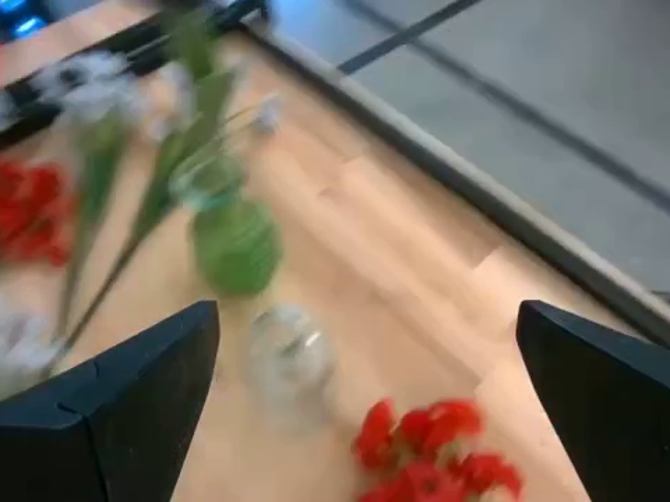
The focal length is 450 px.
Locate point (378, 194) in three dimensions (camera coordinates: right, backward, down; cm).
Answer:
(4.4, -46.0, -5.7)

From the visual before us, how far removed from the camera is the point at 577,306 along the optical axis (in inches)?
15.42

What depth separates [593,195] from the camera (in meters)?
1.525

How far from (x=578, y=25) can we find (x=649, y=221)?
41.59 inches

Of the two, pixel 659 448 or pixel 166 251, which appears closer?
pixel 659 448

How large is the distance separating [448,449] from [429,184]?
0.258 metres

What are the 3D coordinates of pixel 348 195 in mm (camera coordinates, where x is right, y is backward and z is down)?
(13, -460, -56)

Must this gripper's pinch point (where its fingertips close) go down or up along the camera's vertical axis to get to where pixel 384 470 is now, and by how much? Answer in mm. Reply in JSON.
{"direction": "down", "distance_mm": 141}

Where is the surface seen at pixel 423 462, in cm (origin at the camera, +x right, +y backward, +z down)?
(5.9, -30.3, 14.1)

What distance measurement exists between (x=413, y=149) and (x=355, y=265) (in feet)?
0.477

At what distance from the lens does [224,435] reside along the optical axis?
345 millimetres

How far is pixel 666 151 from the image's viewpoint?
5.304 ft

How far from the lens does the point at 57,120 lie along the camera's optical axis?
0.522 m

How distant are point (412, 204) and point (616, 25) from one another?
85.14 inches

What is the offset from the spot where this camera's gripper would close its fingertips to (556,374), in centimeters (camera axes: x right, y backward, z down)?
(3.4, 1.7, 0.8)

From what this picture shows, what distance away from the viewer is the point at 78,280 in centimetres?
41.7

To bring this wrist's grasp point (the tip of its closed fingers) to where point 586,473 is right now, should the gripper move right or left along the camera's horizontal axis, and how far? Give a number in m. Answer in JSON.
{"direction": "right", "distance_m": 0.036}

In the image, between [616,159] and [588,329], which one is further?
[616,159]

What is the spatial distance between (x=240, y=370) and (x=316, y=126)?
28.1cm

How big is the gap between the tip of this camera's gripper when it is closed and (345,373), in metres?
0.271

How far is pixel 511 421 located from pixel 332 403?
0.450 ft

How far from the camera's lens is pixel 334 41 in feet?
6.465

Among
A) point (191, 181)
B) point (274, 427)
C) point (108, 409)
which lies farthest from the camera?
point (274, 427)

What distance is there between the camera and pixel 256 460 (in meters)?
0.336

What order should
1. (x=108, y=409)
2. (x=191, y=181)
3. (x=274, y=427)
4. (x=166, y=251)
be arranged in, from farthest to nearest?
1. (x=166, y=251)
2. (x=274, y=427)
3. (x=191, y=181)
4. (x=108, y=409)

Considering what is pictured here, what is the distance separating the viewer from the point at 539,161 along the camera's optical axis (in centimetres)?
160.6
